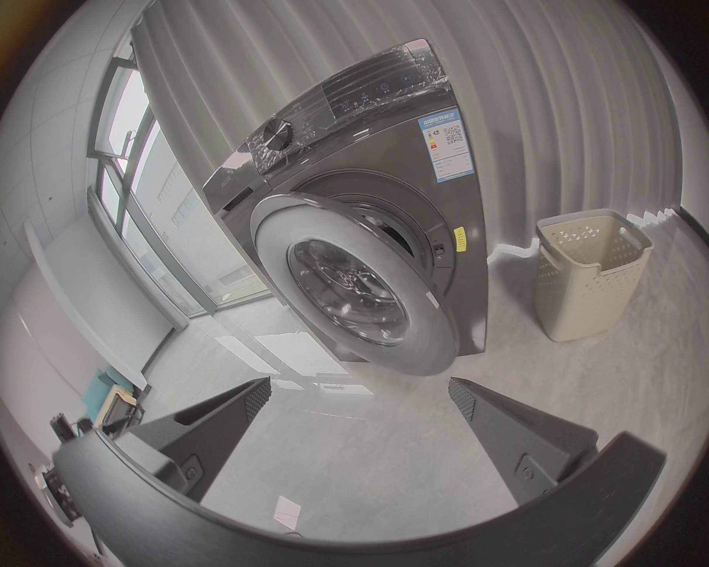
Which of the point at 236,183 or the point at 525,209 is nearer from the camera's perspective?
the point at 236,183

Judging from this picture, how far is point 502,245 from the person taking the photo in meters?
0.892

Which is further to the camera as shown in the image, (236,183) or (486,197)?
(486,197)

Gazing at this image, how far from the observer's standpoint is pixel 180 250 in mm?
1745

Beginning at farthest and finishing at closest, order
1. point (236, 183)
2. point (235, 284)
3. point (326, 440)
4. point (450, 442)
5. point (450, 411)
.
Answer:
point (235, 284), point (326, 440), point (450, 411), point (450, 442), point (236, 183)

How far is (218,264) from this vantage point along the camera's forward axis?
1697 millimetres

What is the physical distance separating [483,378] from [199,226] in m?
2.240

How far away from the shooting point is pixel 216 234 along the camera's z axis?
1.434 meters

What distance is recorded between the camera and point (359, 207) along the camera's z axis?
1.189ft

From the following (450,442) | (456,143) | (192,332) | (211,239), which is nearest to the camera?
(456,143)

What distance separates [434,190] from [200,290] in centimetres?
283.4

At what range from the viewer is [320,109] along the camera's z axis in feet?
0.810

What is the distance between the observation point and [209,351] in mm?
1519

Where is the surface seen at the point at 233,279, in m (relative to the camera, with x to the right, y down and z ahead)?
(-1.283, -0.031, 1.812)

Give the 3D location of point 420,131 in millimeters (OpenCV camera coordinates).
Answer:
(102, -238, 246)

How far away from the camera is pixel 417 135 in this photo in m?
0.250

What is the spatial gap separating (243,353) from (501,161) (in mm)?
1916

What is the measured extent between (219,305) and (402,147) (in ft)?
9.144

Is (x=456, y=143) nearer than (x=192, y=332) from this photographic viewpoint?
Yes

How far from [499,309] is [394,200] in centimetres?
67.6

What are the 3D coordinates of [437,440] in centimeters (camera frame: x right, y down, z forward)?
(24.6, 47.4, 44.6)

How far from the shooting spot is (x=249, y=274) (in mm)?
1682

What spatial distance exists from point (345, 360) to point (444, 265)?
605mm
